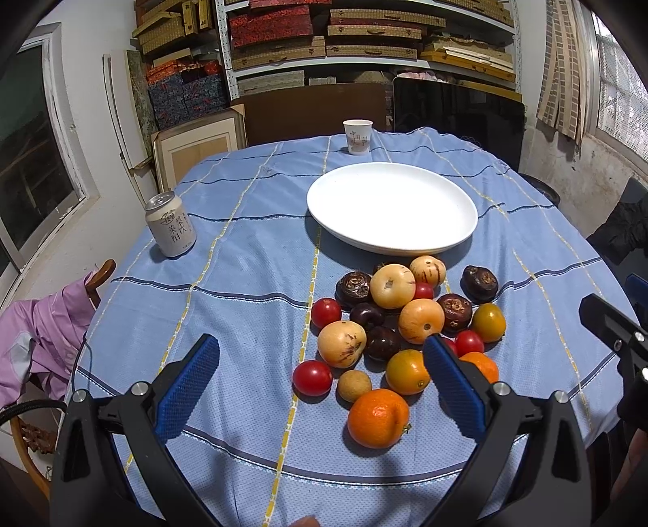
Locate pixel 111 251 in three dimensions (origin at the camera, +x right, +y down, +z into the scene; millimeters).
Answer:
(-1149, -86, 1009)

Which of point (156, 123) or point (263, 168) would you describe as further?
point (156, 123)

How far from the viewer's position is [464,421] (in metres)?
0.06

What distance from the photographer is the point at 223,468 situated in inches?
5.42

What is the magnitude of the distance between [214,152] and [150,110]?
66.0 cm

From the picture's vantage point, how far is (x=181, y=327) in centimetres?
24.7

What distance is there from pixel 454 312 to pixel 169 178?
168.1cm

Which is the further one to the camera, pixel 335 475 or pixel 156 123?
pixel 156 123

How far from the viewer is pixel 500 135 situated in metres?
1.17

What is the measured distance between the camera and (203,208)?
43.3 centimetres

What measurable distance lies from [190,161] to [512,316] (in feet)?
5.35

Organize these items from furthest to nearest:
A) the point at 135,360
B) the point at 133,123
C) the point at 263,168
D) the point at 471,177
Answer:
the point at 133,123, the point at 263,168, the point at 471,177, the point at 135,360

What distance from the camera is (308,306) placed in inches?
10.31

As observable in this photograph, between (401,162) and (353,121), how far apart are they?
0.17 metres

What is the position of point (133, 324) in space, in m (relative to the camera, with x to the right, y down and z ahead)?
(-0.240, 0.074, 0.248)

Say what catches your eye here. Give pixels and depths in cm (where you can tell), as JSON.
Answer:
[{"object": "drink can", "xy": [171, 225], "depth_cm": 31.0}, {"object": "pink garment", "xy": [37, 337]}, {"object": "empty white plate", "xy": [391, 209], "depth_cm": 37.1}, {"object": "paper cup", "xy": [357, 137], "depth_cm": 54.1}, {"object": "big orange", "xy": [379, 418], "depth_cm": 13.6}]

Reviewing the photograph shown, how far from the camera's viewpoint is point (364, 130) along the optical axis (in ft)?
1.73

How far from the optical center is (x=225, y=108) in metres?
1.18
